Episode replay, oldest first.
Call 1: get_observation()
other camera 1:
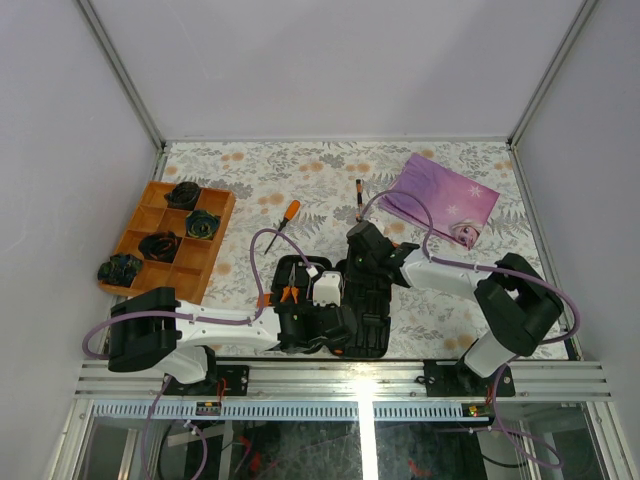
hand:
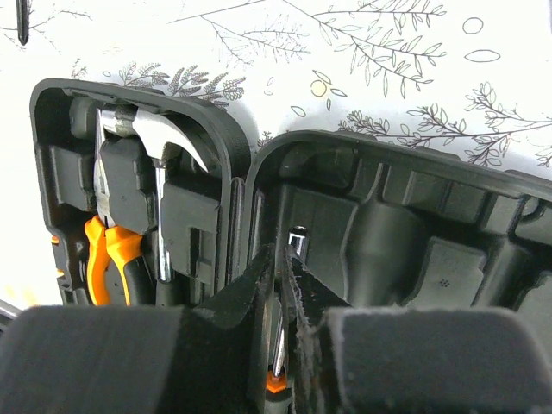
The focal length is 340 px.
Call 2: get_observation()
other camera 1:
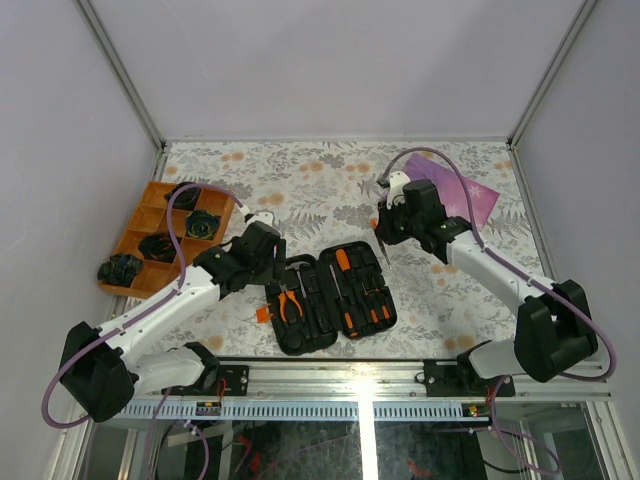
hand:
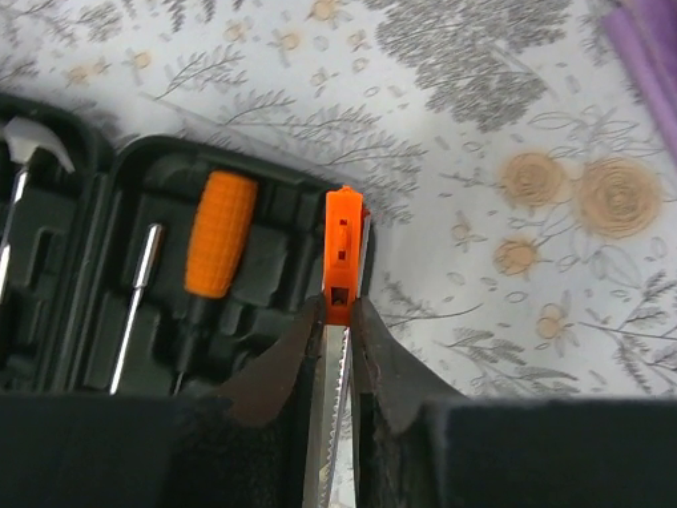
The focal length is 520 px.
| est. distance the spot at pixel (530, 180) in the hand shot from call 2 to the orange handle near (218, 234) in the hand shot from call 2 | 0.157m |
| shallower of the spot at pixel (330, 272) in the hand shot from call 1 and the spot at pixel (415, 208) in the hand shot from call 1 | the spot at pixel (415, 208) in the hand shot from call 1 |
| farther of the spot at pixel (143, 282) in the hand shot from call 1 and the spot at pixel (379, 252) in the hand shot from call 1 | the spot at pixel (143, 282) in the hand shot from call 1 |
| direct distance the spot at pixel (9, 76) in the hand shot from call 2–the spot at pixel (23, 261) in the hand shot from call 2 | 0.119m |
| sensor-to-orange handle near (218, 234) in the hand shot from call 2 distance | 0.256m |
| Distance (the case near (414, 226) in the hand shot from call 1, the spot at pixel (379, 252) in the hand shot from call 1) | 0.017m |
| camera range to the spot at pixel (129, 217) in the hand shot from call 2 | 0.275m |
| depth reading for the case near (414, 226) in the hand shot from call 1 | 0.132m |
